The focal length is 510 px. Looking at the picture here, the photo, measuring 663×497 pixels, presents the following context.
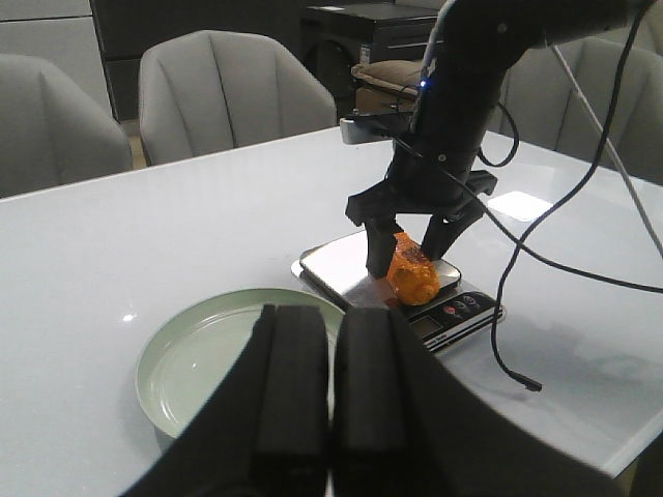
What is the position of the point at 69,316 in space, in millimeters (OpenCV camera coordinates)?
(-275, 95, 537)

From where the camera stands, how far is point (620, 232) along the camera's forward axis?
69.6cm

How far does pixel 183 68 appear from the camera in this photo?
3.870 ft

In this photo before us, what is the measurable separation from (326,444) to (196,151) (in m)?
1.197

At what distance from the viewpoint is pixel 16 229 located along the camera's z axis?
701 millimetres

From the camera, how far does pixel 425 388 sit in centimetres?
8.0

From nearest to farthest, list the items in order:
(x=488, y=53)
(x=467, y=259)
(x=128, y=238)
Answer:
(x=488, y=53) → (x=467, y=259) → (x=128, y=238)

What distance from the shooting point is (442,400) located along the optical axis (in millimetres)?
77

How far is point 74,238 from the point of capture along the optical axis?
26.73 inches

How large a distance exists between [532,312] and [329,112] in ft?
2.744

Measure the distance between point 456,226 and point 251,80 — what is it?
36.02 inches

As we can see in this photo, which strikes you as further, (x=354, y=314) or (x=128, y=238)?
(x=128, y=238)

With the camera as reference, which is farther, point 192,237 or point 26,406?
point 192,237

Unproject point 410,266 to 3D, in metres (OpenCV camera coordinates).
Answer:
(0.074, 0.039, 0.482)

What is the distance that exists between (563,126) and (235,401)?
1283 millimetres

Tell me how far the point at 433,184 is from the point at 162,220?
448 mm

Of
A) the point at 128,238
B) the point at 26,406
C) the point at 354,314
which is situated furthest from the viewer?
the point at 128,238

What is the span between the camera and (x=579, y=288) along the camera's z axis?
0.581 m

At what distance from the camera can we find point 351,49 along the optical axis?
7.080 feet

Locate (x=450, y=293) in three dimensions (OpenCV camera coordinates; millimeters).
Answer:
(123, 71, 531)

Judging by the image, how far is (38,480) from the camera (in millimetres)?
370

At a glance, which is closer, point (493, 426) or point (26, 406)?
point (493, 426)

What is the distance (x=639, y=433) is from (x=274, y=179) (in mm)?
612
